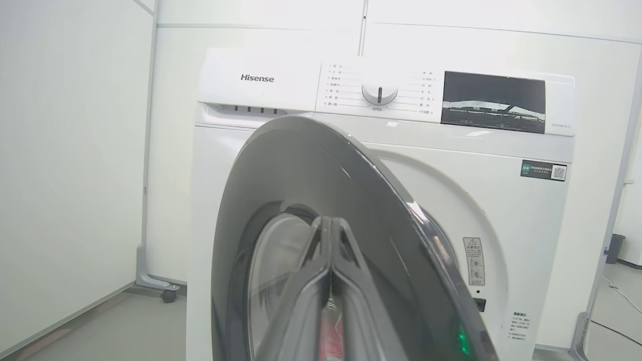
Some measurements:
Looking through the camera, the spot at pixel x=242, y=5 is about 105.5 cm away.
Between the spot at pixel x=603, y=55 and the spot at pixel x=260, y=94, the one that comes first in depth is the spot at pixel x=260, y=94.
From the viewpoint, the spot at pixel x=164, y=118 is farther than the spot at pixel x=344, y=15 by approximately 17.7 cm.
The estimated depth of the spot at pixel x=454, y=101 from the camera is 39.7 cm.
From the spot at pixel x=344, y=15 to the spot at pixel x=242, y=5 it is 39.7 cm.
